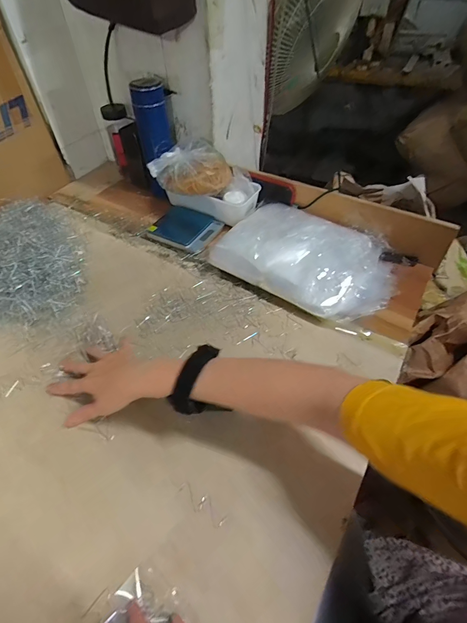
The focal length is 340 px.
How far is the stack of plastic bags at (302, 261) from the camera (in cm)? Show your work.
Endpoints: (226, 233), (392, 295)
True span ~ 32.1 cm
Apparent span = sqrt((392 - 226)**2 + (295 - 233)**2) = 177 px
Distance from the camera = focal length * true span / apparent span = 340 * 32.1 / 177 = 61.7 cm
